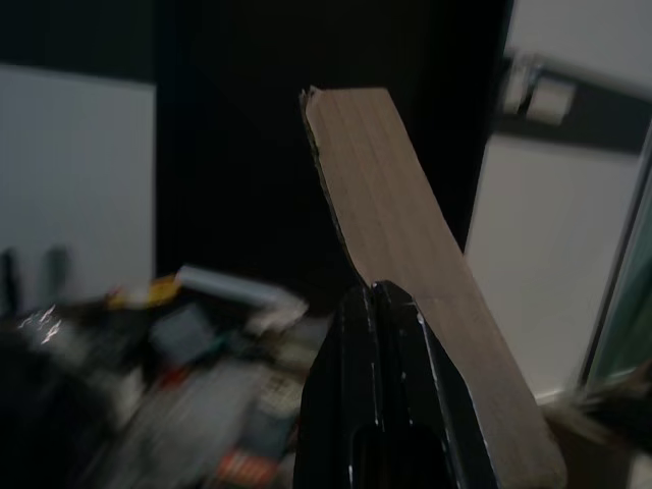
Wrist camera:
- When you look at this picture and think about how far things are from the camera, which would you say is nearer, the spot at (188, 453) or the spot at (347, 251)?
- The nearer one is the spot at (347, 251).
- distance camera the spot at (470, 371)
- The camera is 4.5 inches from the spot at (470, 371).
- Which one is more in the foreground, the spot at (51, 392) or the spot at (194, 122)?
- The spot at (51, 392) sits closer.
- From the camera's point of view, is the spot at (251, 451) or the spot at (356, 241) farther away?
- Farther: the spot at (251, 451)
